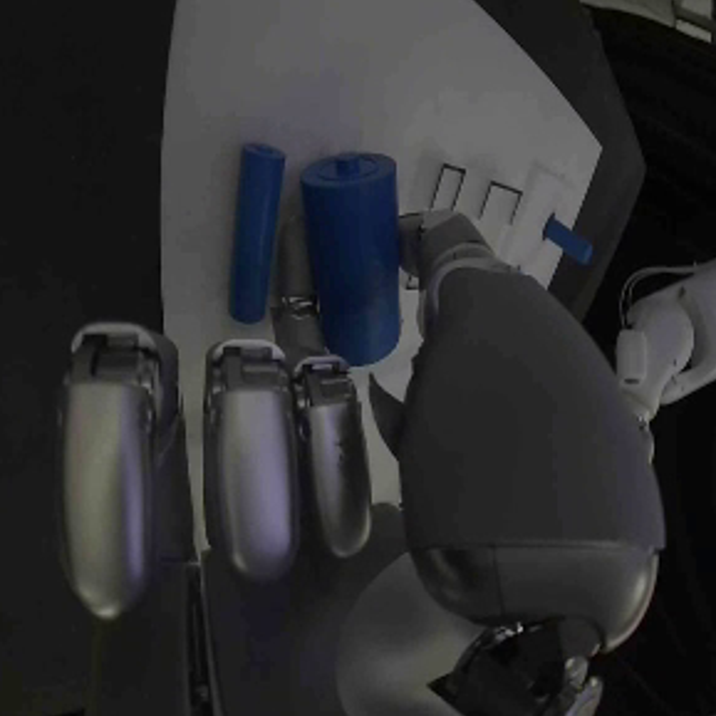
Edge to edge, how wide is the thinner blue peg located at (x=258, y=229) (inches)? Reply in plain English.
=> Width-wise, the thinner blue peg located at (x=258, y=229) comes in at 0.6 inches.
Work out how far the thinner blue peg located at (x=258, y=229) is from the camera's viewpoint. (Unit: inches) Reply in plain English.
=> The range from the camera to the thinner blue peg located at (x=258, y=229) is 4.2 inches.
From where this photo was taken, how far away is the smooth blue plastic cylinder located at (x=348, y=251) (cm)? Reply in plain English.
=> The smooth blue plastic cylinder located at (x=348, y=251) sits 11.0 centimetres from the camera.
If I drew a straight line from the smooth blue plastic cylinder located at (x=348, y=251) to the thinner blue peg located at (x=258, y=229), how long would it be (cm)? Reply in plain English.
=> The thinner blue peg located at (x=258, y=229) lies at a distance from the smooth blue plastic cylinder located at (x=348, y=251) of about 3.1 centimetres.
